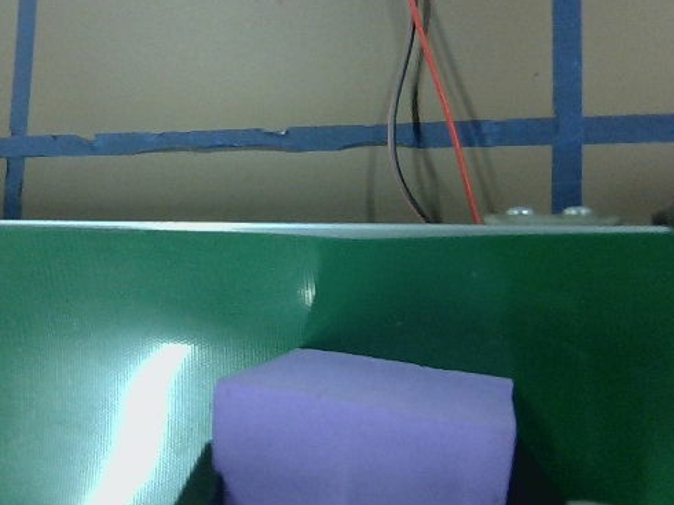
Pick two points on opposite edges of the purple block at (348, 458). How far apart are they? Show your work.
Real size ~ 6.0 cm
Opposite edges: (215, 458), (511, 458)
Apparent size = 511 - 215 = 296 px
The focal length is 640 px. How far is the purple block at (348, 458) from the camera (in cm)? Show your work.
Distance from the camera = focal length * real size / apparent size = 640 * 6.0 / 296 = 13.0 cm
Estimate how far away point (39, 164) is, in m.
0.287
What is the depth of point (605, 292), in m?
0.154
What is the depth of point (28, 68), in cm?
29.3
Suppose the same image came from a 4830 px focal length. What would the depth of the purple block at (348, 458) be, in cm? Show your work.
Distance from the camera = focal length * real size / apparent size = 4830 * 6.0 / 296 = 97.9 cm
